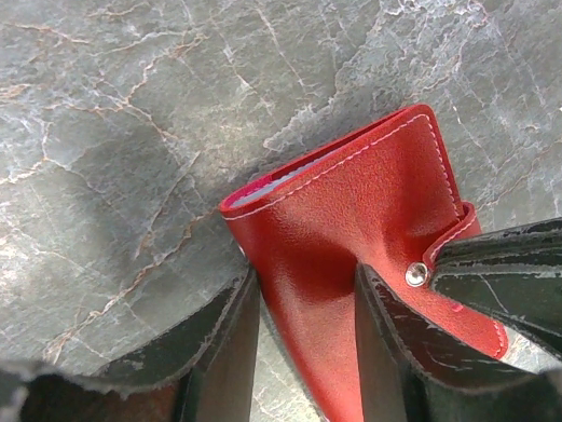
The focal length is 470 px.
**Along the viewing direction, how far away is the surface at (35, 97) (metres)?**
0.123m.

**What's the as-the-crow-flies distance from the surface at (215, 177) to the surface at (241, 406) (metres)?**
It's about 0.068m.

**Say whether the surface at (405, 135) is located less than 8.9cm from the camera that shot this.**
No

